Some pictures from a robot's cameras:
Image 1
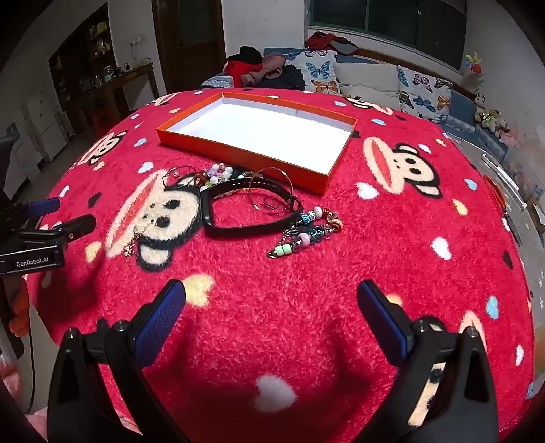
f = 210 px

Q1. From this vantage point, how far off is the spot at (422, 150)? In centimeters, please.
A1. about 31.0 cm

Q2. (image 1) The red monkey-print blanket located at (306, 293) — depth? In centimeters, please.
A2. about 16.2 cm

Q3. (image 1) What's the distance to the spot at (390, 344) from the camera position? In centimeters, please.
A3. about 6.6 cm

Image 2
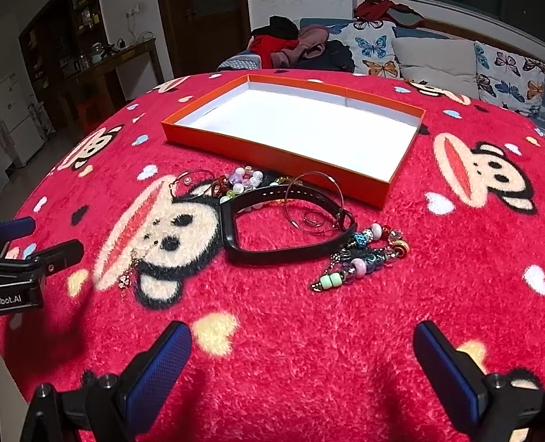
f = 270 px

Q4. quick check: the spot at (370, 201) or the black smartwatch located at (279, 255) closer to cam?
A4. the black smartwatch located at (279, 255)

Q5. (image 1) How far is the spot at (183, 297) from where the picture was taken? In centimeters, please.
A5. about 10.9 cm

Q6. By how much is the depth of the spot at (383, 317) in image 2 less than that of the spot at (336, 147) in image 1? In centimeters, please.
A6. 14.9 cm

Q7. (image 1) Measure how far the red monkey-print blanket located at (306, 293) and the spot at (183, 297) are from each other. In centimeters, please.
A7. about 9.7 cm

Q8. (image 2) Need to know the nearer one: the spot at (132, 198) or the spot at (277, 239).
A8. the spot at (277, 239)

